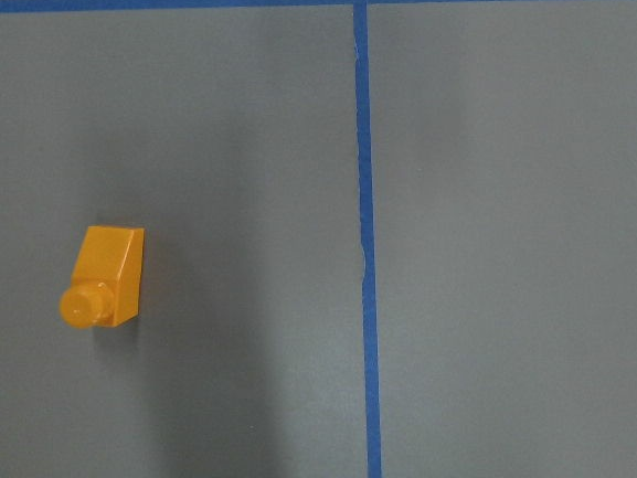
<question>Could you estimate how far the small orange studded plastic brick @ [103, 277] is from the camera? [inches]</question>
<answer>Approx. 13.1 inches.</answer>
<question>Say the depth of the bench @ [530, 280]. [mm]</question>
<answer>Approx. 377 millimetres.</answer>
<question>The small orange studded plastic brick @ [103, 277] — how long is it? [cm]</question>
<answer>Approx. 6.6 centimetres.</answer>
